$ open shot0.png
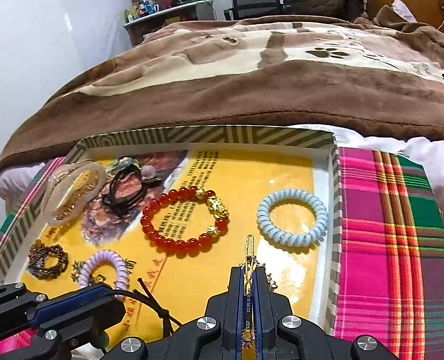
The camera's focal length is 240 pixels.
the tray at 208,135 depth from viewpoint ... 0.251 meters
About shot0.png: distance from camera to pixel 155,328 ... 0.140 meters
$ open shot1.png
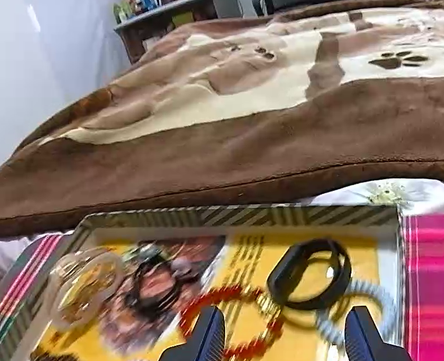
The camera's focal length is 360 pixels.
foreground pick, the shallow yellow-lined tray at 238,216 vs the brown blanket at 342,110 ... the shallow yellow-lined tray
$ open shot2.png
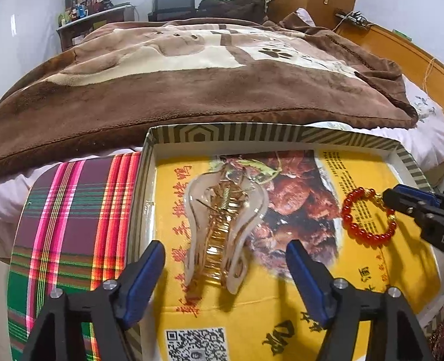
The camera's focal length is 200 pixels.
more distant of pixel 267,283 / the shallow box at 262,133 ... the shallow box at 262,133
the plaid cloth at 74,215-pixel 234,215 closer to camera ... pixel 234,215
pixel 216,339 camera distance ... 0.099 meters
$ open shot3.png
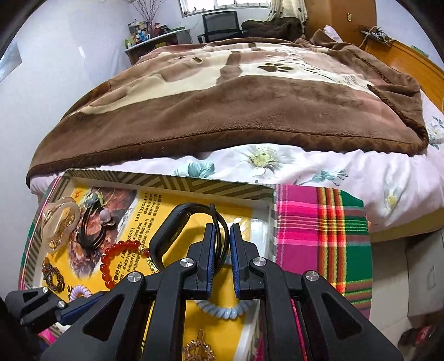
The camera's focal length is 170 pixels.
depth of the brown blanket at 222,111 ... 0.349 meters
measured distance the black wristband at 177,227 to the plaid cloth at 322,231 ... 0.128 meters
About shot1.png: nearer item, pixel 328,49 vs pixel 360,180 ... pixel 360,180
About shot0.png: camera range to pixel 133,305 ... 0.154 meters
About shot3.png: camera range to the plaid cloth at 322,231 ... 0.134 meters
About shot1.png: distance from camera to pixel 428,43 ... 0.776 meters
